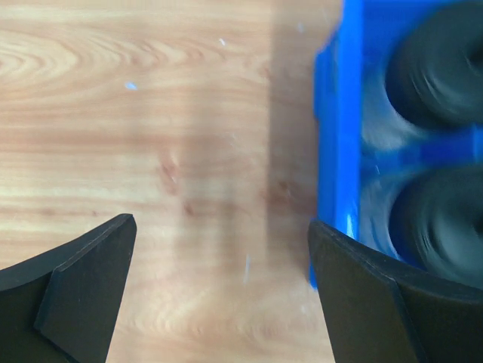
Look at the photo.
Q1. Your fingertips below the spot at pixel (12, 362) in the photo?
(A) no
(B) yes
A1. (A)

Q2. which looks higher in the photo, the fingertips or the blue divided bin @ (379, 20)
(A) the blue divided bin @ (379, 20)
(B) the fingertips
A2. (A)

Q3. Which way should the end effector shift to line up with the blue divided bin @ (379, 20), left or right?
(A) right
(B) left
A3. (A)

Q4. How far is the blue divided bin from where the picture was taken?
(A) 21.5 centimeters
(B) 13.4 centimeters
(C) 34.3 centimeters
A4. (A)

